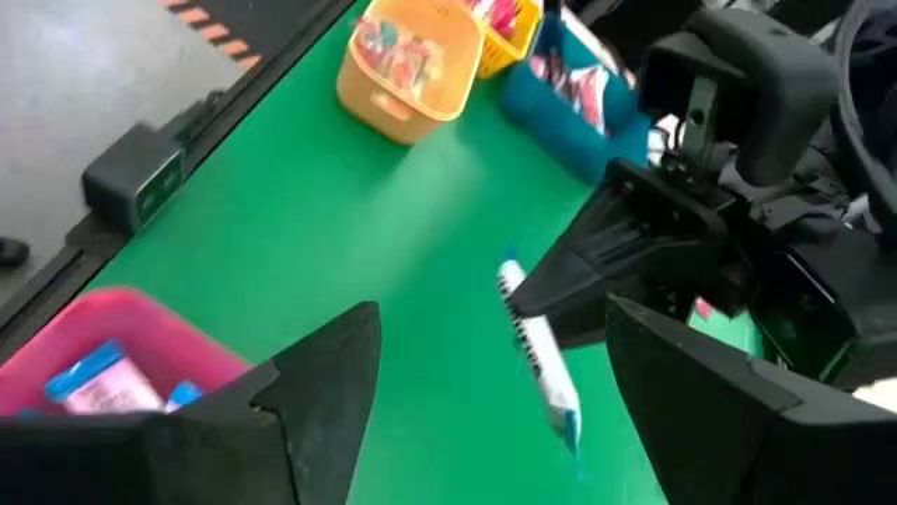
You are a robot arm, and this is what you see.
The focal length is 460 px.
**What left-right and up-down translation of the end effector aligns it with the pink tray at pixel [157, 328], leaving depth alone? Answer in a sentence.**
Move 150 mm to the left and 56 mm down to align with the pink tray at pixel [157, 328].

**Figure out the three-component gripper-frame offset to the bar at pixel [540, 357]. Answer in a sentence.**
The move is 24 mm to the right, 41 mm down and 49 mm forward.

**How much farther forward along the approach axis is the pink tray at pixel [157, 328] than the fingertips? Tell me briefly.**
93 mm along the approach axis.

